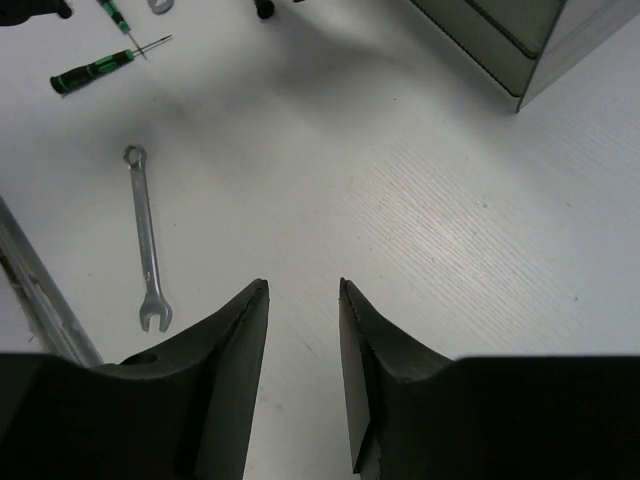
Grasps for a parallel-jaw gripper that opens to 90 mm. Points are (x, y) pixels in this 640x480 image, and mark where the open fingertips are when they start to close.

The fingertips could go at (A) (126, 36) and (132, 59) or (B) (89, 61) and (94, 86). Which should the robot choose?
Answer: B

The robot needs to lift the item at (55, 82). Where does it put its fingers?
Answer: [[86, 55], [92, 94]]

